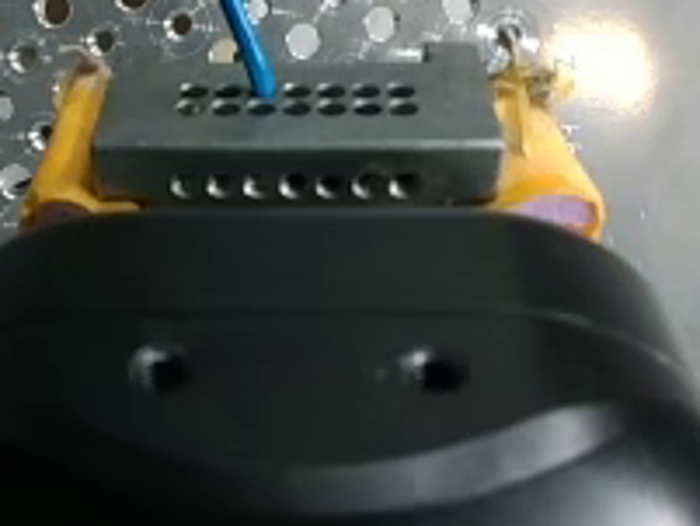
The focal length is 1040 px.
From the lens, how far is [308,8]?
0.259 metres

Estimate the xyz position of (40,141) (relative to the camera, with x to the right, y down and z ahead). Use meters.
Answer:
(-0.080, -0.031, 0.262)

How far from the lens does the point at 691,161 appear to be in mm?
278

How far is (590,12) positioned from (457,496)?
0.214 metres

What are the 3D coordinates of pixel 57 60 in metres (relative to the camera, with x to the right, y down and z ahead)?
(-0.073, -0.051, 0.256)

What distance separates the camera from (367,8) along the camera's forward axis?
261 millimetres

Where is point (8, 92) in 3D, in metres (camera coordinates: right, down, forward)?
(-0.086, -0.043, 0.256)

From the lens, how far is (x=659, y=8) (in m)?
0.268

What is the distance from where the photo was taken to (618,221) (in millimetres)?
279

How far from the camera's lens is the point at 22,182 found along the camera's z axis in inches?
10.42

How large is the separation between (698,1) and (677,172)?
43 mm

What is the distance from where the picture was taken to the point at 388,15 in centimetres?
26.2

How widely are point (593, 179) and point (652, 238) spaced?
0.89 inches

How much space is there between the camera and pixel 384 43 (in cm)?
26.3

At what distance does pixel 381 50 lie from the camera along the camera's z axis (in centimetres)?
26.4
